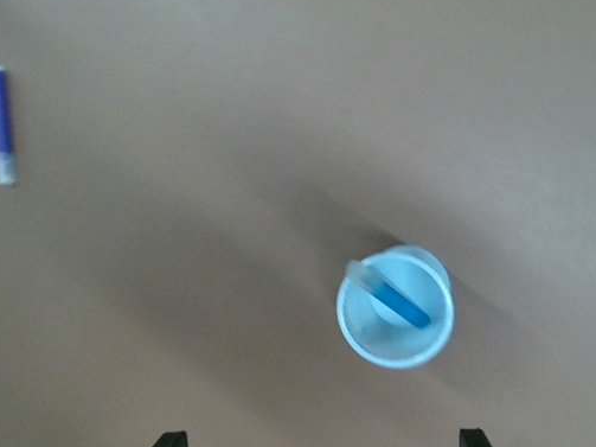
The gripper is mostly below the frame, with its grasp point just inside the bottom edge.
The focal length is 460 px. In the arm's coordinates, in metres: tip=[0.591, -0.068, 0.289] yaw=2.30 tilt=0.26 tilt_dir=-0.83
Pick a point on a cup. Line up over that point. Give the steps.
Cup: at (364, 339)
Where the gripper would land: (411, 308)
Gap right in the picture ~ -0.034 m
Gap up in the picture ~ -0.022 m
Picture right, in the arm's axes = (cos(yaw), sin(yaw)) = (cos(2.30), sin(2.30)) = (-0.666, 0.746)
Picture up, in the arm's axes = (-sin(yaw), cos(yaw)) = (-0.746, -0.666)
Move = gap right * picture right + gap up * picture up = -0.034 * (-0.666, 0.746) + (-0.022) * (-0.746, -0.666) = (0.039, -0.011) m
Target = tip + move = (0.591, -0.068) + (0.039, -0.011) = (0.630, -0.079) m
Length of the move = sqrt(0.039**2 + (-0.011)**2) = 0.041 m
Already lined up (within 0.02 m)? 0.041 >= 0.02, so no
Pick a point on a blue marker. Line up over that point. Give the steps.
Blue marker: at (397, 302)
Where the gripper would land: (411, 308)
Gap right in the picture ~ -0.009 m
Gap up in the picture ~ 0.007 m
Picture right, in the arm's axes = (cos(yaw), sin(yaw)) = (cos(2.30), sin(2.30)) = (-0.666, 0.746)
Picture up, in the arm's axes = (-sin(yaw), cos(yaw)) = (-0.746, -0.666)
Move = gap right * picture right + gap up * picture up = -0.009 * (-0.666, 0.746) + 0.007 * (-0.746, -0.666) = (0.001, -0.011) m
Target = tip + move = (0.591, -0.068) + (0.001, -0.011) = (0.592, -0.079) m
Length of the move = sqrt(0.001**2 + (-0.011)**2) = 0.011 m
Already lined up (within 0.02 m)? 0.011 < 0.02, so yes
